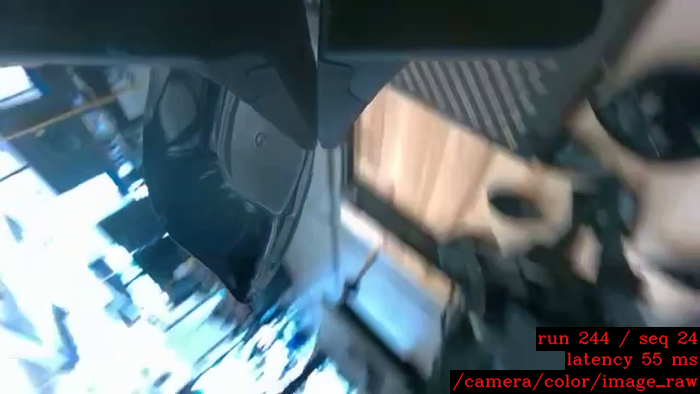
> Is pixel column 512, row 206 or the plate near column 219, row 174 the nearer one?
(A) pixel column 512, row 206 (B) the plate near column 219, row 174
(B)
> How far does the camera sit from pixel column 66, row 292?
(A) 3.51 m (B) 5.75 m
(A)
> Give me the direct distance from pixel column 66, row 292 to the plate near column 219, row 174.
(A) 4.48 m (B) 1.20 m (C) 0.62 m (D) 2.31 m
(A)
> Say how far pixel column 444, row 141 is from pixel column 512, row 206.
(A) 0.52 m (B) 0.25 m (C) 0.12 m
(C)
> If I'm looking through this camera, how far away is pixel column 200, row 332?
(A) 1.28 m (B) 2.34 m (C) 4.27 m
(C)
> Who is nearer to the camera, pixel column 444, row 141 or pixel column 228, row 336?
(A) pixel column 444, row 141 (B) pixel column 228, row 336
(A)
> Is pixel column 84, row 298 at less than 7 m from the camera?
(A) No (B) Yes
(B)
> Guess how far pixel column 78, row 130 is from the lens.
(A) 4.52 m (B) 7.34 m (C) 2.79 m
(C)
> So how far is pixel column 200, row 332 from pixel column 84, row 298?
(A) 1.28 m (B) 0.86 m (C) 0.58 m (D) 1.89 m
(A)
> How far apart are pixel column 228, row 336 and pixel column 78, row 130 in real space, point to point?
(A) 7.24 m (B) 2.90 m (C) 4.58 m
(B)
